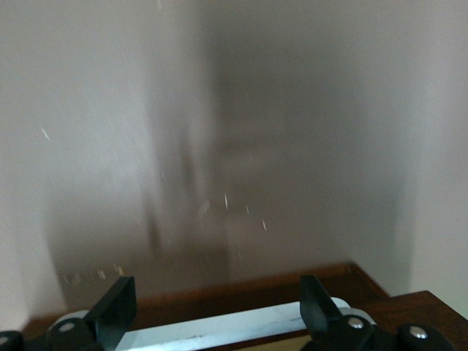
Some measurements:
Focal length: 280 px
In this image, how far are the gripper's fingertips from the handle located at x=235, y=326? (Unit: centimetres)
2.9 cm.
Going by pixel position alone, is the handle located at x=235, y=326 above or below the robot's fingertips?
Below.
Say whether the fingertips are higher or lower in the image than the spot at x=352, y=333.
Higher.
